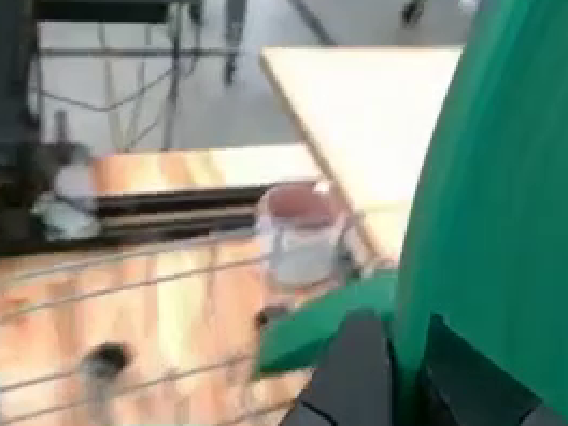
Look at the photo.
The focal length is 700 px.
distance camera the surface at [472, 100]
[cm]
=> 8.6 cm
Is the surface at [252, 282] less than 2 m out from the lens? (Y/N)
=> Y
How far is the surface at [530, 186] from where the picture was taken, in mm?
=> 122 mm
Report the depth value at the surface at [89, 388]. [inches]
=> 26.9 in
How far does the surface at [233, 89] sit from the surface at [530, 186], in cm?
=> 266.6 cm
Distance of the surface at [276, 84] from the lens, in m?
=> 1.257 m
